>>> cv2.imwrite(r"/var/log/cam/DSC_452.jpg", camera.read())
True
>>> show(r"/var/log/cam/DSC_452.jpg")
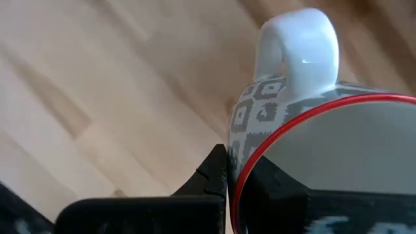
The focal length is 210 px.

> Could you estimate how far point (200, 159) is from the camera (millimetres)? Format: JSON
{"estimate_mm": 226}
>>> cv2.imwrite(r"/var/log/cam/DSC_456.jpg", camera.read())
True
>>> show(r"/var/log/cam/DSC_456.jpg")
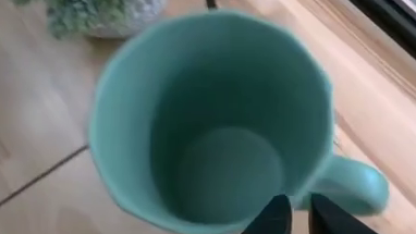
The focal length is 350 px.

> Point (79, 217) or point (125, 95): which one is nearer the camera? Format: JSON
{"estimate": "point (125, 95)"}
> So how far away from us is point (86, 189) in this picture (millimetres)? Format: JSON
{"estimate_mm": 223}
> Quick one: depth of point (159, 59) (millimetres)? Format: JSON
{"estimate_mm": 147}
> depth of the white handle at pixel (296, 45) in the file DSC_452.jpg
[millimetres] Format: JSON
{"estimate_mm": 74}
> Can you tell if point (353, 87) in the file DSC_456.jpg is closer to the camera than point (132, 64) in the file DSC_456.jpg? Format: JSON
{"estimate": false}
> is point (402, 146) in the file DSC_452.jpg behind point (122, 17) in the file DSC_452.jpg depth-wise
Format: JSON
{"estimate": false}
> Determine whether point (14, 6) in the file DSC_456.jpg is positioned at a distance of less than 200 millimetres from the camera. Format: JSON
{"estimate": false}
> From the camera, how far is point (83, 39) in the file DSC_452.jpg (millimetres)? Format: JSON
{"estimate_mm": 197}
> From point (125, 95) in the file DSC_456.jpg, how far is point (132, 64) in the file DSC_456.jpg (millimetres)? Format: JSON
{"estimate_mm": 13}
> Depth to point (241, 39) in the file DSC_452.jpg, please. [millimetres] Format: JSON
{"estimate_mm": 195}
